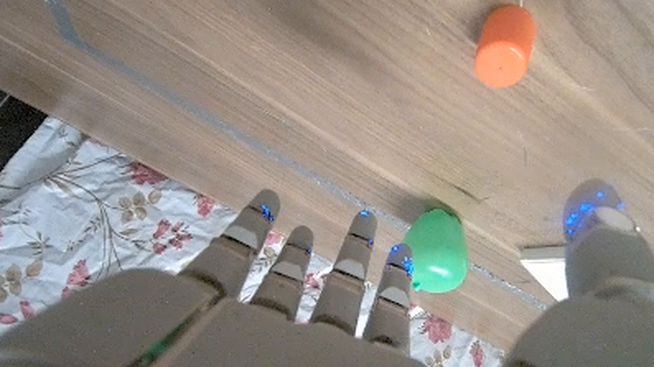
Width of the orange cap near x=506, y=41 please. In centimetres, please. -> 2.4 centimetres
Between the green ball near x=437, y=232 and the orange cap near x=506, y=41, what's the distance? In centimetres, please. -> 19.2 centimetres
